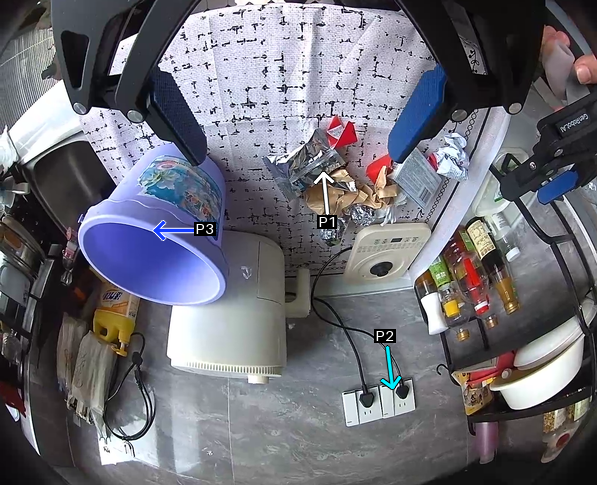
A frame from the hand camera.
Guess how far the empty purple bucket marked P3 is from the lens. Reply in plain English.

Depth: 166 millimetres.

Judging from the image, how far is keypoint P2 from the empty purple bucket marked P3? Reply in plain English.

Straight line: 555 millimetres.

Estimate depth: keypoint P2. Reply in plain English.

It's roughly 407 millimetres from the lens.

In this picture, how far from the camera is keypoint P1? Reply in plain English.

Around 307 millimetres.

